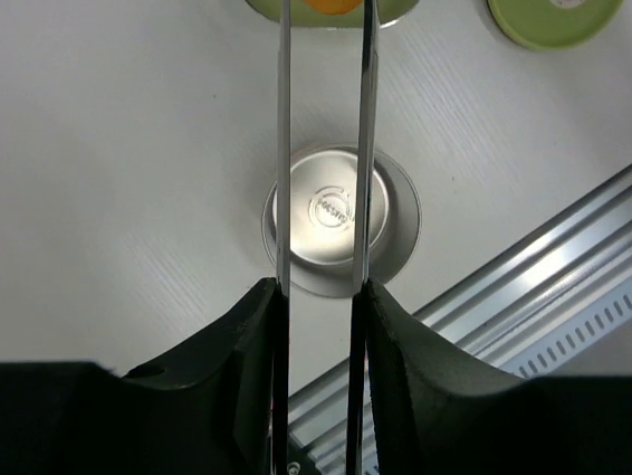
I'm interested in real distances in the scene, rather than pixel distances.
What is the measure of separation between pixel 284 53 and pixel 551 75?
0.225 meters

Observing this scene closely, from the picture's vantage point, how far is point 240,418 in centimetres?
9.0

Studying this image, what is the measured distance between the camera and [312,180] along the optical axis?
36.1 cm

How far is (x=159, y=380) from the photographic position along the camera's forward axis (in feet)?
0.218

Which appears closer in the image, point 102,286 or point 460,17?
point 460,17

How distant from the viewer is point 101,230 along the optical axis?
0.362 metres

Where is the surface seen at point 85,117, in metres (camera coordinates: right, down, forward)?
(-0.181, -0.094, 0.338)

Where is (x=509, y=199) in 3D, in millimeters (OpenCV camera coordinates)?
(173, -34, 388)

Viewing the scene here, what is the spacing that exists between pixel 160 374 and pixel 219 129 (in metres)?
0.305

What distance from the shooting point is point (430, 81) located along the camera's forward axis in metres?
0.355

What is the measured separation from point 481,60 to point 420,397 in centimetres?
35.7

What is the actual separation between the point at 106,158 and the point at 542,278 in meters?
0.400

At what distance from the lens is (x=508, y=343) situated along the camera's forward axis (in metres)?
0.422

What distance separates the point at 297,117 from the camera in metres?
0.353

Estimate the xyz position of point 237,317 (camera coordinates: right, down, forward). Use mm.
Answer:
(-19, 20, 107)

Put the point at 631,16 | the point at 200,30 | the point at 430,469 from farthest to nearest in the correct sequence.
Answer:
the point at 631,16 → the point at 200,30 → the point at 430,469

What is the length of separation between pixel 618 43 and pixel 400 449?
1.376 ft

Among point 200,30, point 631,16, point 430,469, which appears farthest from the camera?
point 631,16

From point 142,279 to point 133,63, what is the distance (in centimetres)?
17.7

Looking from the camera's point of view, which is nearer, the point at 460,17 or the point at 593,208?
the point at 460,17

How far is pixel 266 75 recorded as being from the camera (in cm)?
34.2

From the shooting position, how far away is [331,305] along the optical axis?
397mm

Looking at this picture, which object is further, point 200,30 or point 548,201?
point 548,201
